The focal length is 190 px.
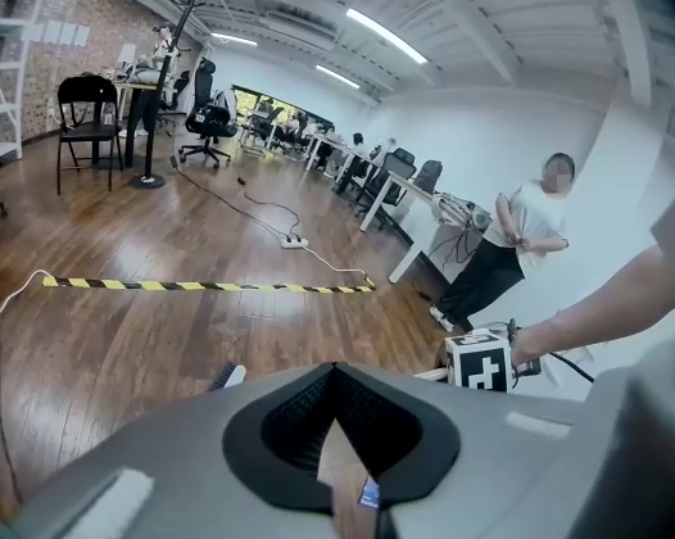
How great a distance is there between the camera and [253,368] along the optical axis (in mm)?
628

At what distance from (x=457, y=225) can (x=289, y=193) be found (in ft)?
5.858

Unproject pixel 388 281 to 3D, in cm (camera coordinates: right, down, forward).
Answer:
(43.1, 10.3, 162.4)

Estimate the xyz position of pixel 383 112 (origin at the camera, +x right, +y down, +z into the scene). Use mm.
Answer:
(1206, -4054, 4166)

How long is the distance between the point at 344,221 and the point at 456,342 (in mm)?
2144

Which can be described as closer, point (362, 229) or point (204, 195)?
point (204, 195)

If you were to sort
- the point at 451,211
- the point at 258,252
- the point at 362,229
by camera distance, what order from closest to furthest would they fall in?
the point at 258,252 → the point at 451,211 → the point at 362,229

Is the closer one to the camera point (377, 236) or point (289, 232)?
point (289, 232)

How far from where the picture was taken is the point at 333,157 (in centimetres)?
393.5

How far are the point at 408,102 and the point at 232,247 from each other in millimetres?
4706

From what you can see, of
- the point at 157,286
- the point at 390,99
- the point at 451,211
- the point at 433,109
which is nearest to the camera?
the point at 157,286

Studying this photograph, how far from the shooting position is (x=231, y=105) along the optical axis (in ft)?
5.300

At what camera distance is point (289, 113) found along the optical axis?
4273mm

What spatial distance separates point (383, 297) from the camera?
1395mm

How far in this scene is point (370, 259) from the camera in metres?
1.783

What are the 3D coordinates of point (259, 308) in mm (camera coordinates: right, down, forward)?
(-356, 180, 842)

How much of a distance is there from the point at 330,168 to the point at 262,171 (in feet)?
6.722

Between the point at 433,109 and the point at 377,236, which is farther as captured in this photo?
the point at 433,109

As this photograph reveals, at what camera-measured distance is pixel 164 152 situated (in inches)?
63.14

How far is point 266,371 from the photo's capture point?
645mm

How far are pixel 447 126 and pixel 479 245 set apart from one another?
2295mm

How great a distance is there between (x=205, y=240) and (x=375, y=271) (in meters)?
1.281

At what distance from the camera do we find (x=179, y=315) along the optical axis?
619mm
